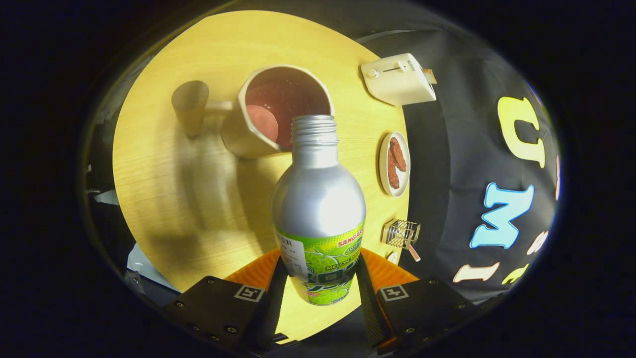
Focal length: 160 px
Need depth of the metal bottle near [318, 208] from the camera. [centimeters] 8.0 centimeters
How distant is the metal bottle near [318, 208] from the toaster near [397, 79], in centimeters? 41.1 centimeters
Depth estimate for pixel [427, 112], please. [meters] 0.496 meters
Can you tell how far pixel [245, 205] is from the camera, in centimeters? 20.4 centimeters
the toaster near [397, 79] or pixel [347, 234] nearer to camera pixel [347, 234]
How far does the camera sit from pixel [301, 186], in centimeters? 8.3 centimeters
